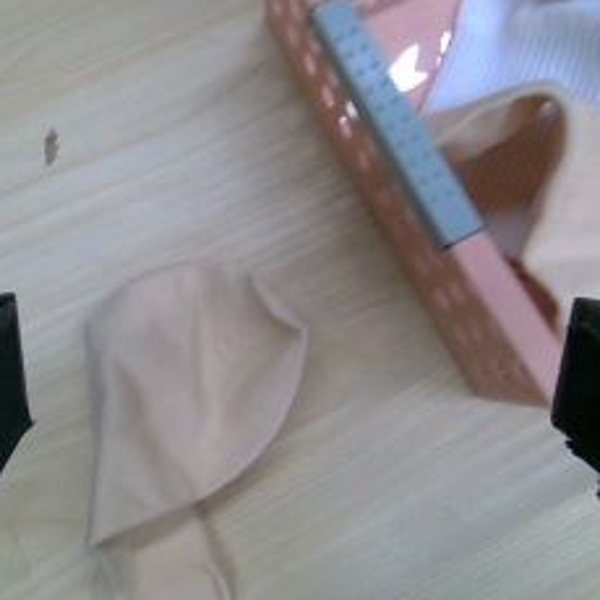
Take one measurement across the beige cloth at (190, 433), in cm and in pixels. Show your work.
Physical size: about 7.0 cm
Opposite edges: (97, 433), (275, 433)
Apparent size = 275 - 97 = 178 px
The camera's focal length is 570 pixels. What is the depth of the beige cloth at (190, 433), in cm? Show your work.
Distance = focal length * physical size / apparent size = 570 * 7.0 / 178 = 22.4 cm
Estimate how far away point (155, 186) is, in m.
0.24
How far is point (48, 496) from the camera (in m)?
0.22
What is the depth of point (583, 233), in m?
0.18
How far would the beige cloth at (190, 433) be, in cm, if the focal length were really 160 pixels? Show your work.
Distance = focal length * physical size / apparent size = 160 * 7.0 / 178 = 6.3 cm
